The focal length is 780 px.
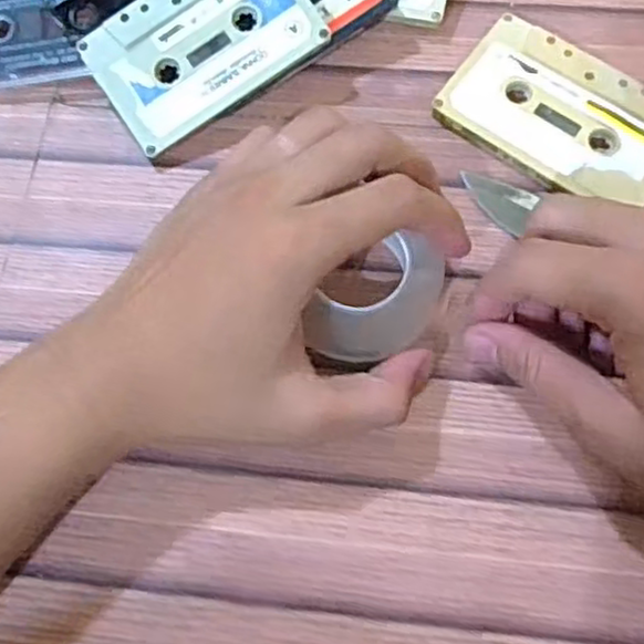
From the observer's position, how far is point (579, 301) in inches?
9.92

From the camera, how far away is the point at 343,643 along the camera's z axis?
0.975ft

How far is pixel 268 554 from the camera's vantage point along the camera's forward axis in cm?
30.4

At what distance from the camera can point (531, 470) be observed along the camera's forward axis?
309mm

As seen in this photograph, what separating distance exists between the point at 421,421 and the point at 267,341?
0.251ft

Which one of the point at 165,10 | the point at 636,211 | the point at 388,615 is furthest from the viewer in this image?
the point at 165,10

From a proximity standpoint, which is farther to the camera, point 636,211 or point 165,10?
point 165,10

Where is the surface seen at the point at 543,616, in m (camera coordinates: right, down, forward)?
(0.076, 0.099, 0.294)

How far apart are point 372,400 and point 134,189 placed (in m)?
0.15

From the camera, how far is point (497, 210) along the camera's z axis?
33.5cm

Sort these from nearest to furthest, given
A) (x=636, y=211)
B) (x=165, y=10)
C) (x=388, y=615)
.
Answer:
(x=636, y=211)
(x=388, y=615)
(x=165, y=10)

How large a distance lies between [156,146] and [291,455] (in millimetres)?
145

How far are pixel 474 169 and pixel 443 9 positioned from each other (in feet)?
0.27

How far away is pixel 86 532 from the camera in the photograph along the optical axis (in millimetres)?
307

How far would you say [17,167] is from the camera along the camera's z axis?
1.161 ft

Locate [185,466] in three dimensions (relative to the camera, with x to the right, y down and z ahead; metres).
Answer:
(-0.052, 0.053, 0.313)

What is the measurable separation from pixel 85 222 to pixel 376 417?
15.9 centimetres

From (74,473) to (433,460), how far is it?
130 mm

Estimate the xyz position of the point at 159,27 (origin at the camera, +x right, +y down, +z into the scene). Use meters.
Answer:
(-0.074, -0.134, 0.337)

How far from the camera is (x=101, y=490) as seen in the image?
1.017 ft

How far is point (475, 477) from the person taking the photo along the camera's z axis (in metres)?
0.31
